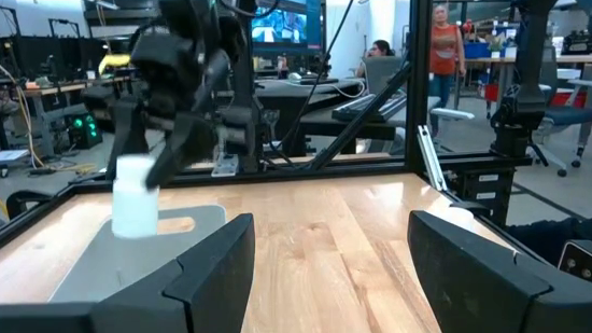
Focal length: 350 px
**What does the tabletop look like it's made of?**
It seems to be made of light-coloured wood.

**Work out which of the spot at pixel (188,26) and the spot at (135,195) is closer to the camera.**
The spot at (135,195)

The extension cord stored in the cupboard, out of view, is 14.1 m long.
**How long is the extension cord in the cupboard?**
14.1 m

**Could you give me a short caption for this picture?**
Robot arms at a lab workbench

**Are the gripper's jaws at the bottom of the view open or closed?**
Open

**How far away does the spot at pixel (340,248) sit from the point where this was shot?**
477 millimeters

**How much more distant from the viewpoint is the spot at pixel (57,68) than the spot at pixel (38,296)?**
3330 millimeters

